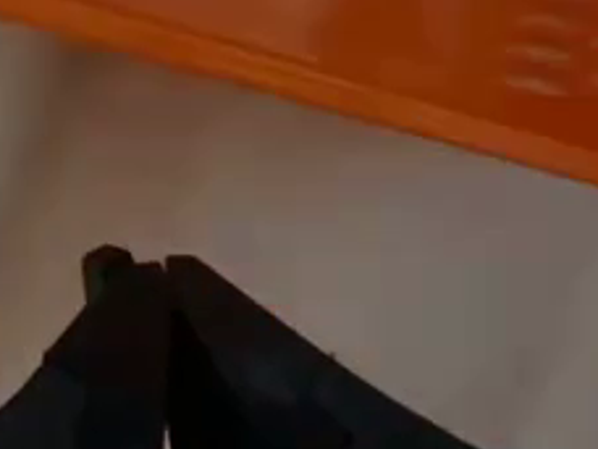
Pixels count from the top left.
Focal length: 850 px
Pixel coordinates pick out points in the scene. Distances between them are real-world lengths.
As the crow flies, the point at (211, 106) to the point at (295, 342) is 4.9 inches.
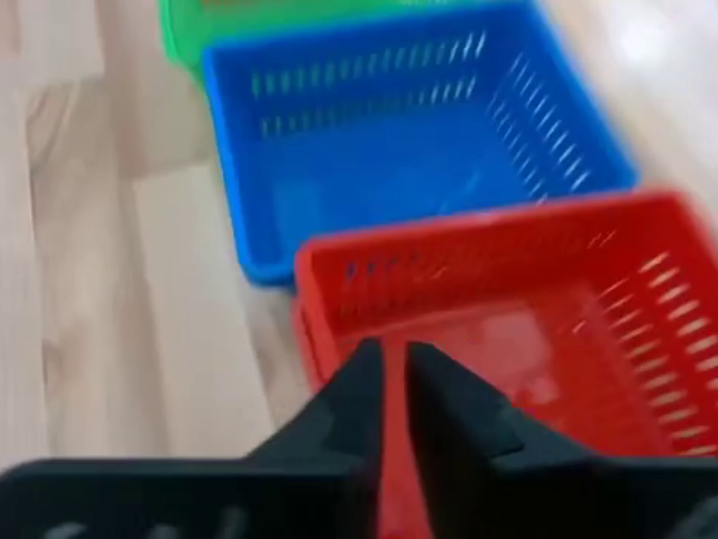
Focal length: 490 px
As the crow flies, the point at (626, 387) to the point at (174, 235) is 9.0 inches.
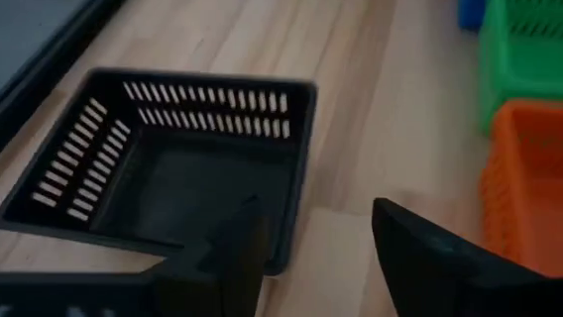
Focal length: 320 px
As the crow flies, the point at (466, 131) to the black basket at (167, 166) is 9.0 inches.
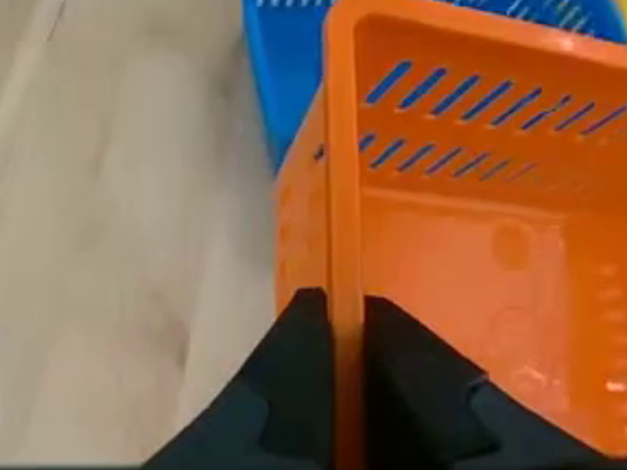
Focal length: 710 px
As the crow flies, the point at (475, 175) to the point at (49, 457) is 6.3 inches.
